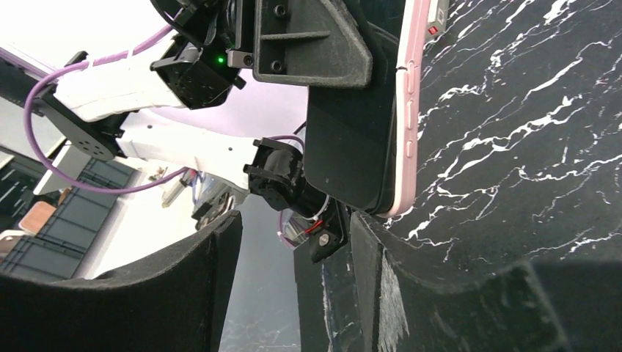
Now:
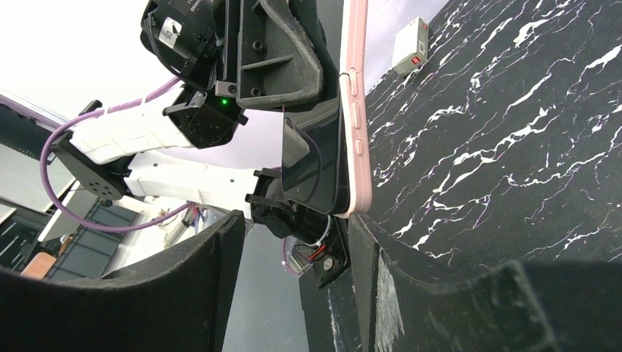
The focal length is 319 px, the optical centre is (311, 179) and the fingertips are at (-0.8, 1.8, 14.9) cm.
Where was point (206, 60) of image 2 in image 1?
[206, 10]
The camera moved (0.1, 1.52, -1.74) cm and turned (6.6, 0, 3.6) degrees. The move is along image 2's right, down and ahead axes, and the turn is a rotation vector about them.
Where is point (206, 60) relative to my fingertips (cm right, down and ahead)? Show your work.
Same point in image 1: (206, 10)
Lens distortion: small
Without the rotation = (206, 10) rotated by (-6.6, 0, -3.6) degrees = (203, 61)
Disparity in x = 203 - 206 = -3 px, too small to triangulate
Estimated depth ~ 29.3 cm
Right of the camera = (x - centre x) * depth / focal length = (206 - 311) * 29.3 / 319 = -9.6 cm
Down from the camera = (y - centre y) * depth / focal length = (60 - 179) * 29.3 / 319 = -10.9 cm
Offset = (right, down, depth) - fingertips = (-9.6, -10.9, 29.3) - (-0.8, 1.8, 14.9) = (-8.8, -12.7, 14.4) cm
If I closed now, would that point be between the fingertips? no
